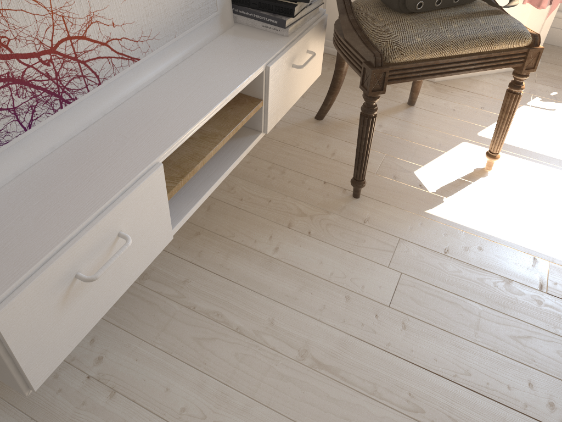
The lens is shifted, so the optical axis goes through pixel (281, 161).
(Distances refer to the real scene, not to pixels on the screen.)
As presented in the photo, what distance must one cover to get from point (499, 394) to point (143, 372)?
2.39 feet

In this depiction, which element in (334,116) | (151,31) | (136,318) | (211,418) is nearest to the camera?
(211,418)

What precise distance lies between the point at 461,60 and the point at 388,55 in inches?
8.6

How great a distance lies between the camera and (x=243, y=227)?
1.31 meters

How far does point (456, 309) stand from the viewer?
1146 millimetres

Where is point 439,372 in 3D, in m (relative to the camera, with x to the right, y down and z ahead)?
(0.33, 0.44, 1.02)

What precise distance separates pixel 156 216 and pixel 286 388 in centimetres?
45

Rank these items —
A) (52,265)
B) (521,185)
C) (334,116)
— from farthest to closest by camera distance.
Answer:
(334,116)
(521,185)
(52,265)

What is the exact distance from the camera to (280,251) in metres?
1.25

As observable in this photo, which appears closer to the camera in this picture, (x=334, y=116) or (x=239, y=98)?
(x=239, y=98)

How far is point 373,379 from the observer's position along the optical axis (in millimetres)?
1003

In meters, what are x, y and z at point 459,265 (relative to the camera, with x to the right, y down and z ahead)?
(0.46, 0.27, 1.25)

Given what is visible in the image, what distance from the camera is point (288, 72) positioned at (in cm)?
123

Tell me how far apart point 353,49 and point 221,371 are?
0.83 meters

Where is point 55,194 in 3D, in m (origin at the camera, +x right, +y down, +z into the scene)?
(-0.35, 0.05, 0.75)

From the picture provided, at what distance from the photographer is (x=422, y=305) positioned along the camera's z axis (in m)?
1.15

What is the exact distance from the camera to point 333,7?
2012 millimetres

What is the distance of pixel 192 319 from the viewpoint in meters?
1.09

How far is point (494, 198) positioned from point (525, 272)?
10.8 inches

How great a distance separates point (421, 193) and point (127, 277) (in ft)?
3.04

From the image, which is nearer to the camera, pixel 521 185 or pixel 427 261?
pixel 427 261

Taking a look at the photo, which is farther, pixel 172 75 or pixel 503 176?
pixel 503 176

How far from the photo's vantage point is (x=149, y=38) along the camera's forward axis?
0.99m
